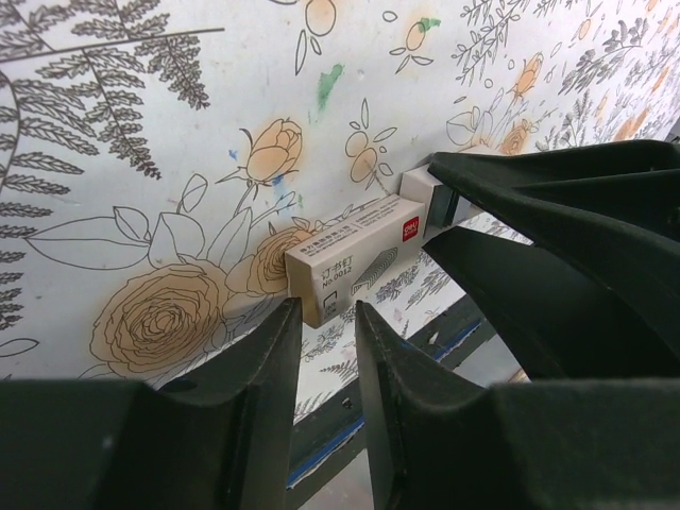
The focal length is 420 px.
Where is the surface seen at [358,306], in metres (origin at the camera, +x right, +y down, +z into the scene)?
(0.009, 0.015, 0.136)

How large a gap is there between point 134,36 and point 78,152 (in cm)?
2.5

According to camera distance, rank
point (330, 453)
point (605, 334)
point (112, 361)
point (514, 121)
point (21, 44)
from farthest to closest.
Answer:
1. point (330, 453)
2. point (514, 121)
3. point (605, 334)
4. point (112, 361)
5. point (21, 44)

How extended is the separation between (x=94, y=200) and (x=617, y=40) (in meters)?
0.29

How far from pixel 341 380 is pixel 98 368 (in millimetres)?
139

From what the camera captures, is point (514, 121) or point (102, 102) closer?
point (102, 102)

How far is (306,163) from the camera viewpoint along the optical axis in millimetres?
124

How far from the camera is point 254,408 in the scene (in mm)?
61

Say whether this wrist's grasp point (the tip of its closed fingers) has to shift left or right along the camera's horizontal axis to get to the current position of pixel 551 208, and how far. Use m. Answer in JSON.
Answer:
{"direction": "right", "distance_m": 0.065}

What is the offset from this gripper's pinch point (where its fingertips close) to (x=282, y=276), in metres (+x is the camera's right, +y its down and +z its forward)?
(-0.016, -0.012, -0.005)

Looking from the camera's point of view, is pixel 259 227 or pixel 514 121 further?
pixel 514 121

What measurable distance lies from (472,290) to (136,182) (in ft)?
0.39

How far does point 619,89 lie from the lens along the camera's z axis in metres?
0.29

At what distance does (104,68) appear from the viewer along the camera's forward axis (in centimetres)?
7.6

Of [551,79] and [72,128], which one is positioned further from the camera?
[551,79]

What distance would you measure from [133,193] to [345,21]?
0.07 m

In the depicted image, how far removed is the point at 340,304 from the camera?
0.15 meters

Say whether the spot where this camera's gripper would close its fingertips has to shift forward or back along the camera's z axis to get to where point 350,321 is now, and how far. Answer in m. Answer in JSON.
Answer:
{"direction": "forward", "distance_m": 0.048}

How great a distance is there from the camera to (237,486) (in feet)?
0.20

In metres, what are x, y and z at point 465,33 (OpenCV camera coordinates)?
(0.046, -0.077, 0.142)

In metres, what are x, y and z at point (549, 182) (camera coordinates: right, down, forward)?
(0.072, -0.025, 0.137)

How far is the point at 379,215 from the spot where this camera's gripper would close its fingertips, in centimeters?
3.8

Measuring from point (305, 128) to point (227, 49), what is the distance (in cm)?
3.2

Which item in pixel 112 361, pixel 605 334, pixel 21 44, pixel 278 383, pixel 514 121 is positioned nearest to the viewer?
pixel 21 44

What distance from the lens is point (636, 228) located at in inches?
4.01

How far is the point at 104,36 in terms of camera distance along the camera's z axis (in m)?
0.07

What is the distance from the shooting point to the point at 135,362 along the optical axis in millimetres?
120
